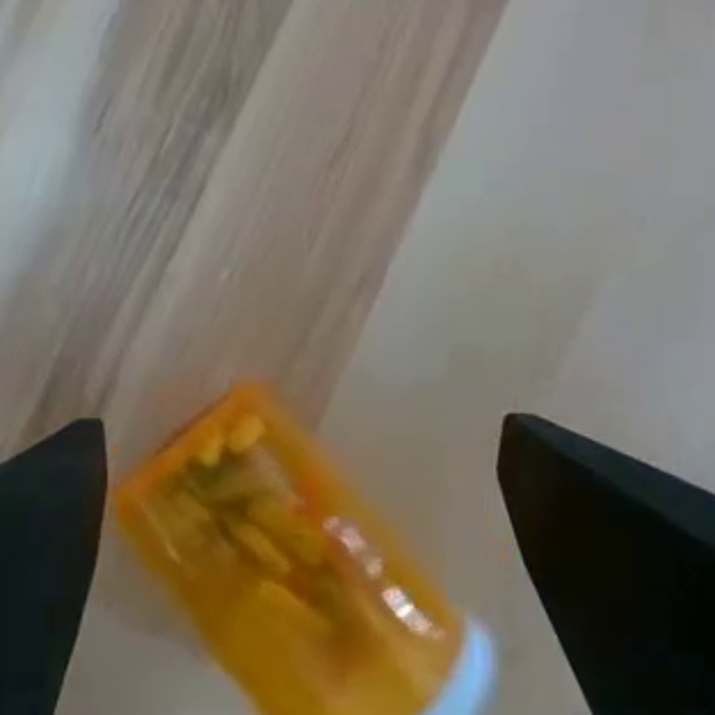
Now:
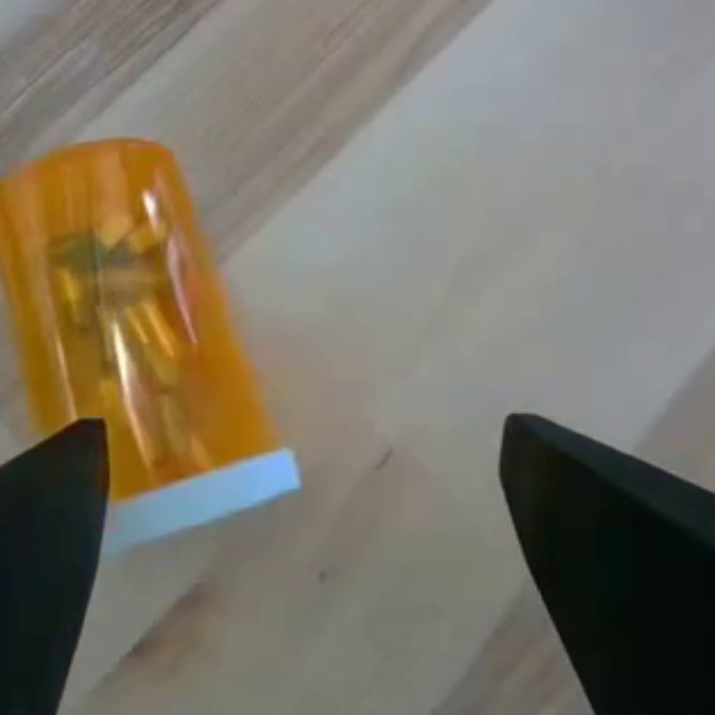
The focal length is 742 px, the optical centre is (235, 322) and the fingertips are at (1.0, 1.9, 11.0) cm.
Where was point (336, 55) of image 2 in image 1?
[349, 178]
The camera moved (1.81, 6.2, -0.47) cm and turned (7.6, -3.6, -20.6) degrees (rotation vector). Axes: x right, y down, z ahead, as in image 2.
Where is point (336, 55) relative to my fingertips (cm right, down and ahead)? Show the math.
Same point in image 1: (349, 178)
Lens distortion: small
With the camera's turn undone = (349, 178) rotated by (-7.6, 3.6, 20.6) degrees = (421, 332)
Disparity in y = 332 - 55 = 277 px
Pixels from centre = 332 - 322 = 10 px
Depth = (focal length × move down - pixels from centre × move ahead) / disparity = (742 × 6.2 - 10 × (-0.47)) / 277 = (4600.4 - (-4.7)) / 277 = 4605.1 / 277 = 16.6 cm
Right of the camera = (x - centre x) × depth / focal length = (336 - 235) × 16.6 / 742 = 2.3 cm
Down from the camera = (y - centre y) × depth / focal length = (55 - 322) × 16.6 / 742 = -6.0 cm
From the fingertips = (right, down, depth) - fingertips = (2.3, -6.0, 16.6) - (1.0, 1.9, 11.0) = (1.3, -7.9, 5.6) cm
Is that point where the fingertips would close? no
